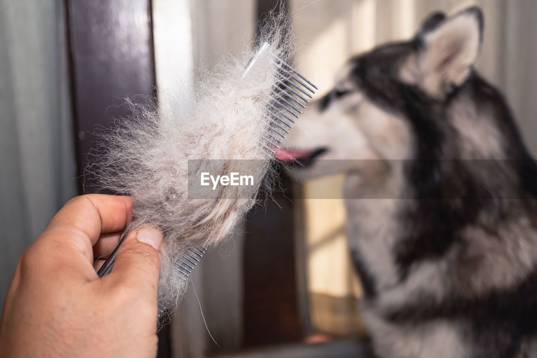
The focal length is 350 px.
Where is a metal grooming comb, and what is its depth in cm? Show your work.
Pixel: (273, 132)
Opposite edges: (159, 317), (299, 74)
Apparent span = √((299 - 159)² + (317 - 74)²) = 280 px
Real span ≈ 17.1 cm
Depth = focal length × real span / apparent span = 350 × 17.1 / 280 = 21.4 cm
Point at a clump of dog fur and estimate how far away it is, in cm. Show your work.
Pixel: (196, 137)
Opposite edges: (159, 302), (282, 14)
Apparent span = √((282 - 159)² + (302 - 14)²) = 313 px
Real span ≈ 17.9 cm
Depth = focal length × real span / apparent span = 350 × 17.9 / 313 = 20.0 cm
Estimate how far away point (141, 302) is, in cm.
16.5
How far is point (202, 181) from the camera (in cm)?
18.9
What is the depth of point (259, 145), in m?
0.199
